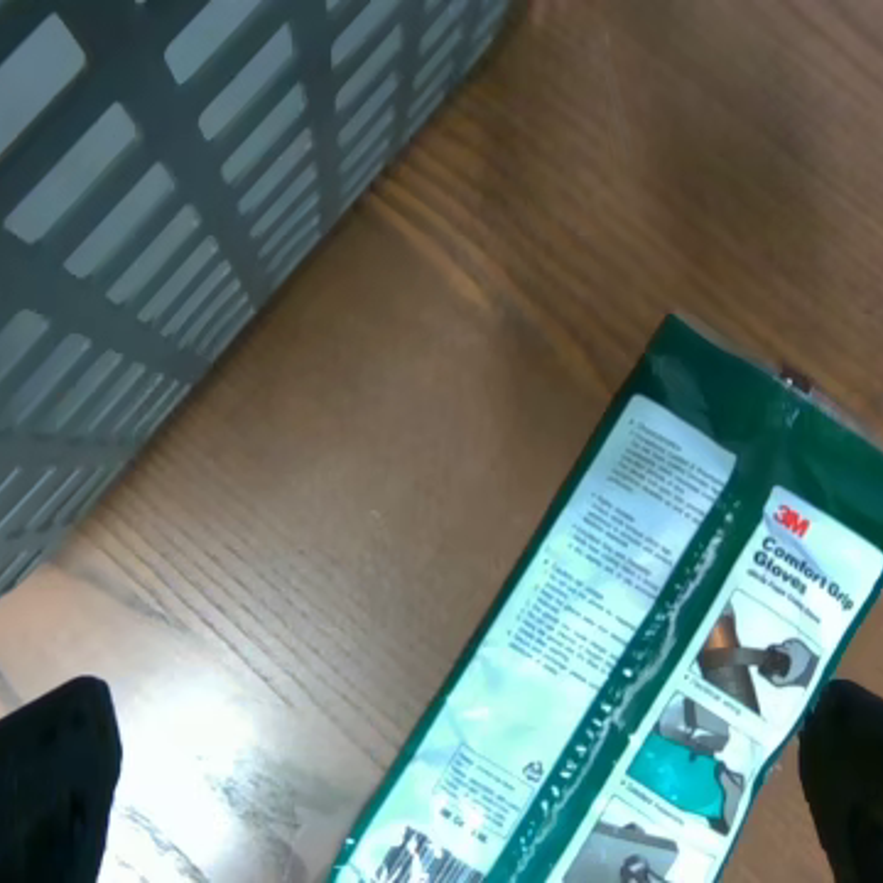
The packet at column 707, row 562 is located 0.255 m from the end effector's fingertips.
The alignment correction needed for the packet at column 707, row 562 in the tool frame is 0.104 m right and 0.116 m down.
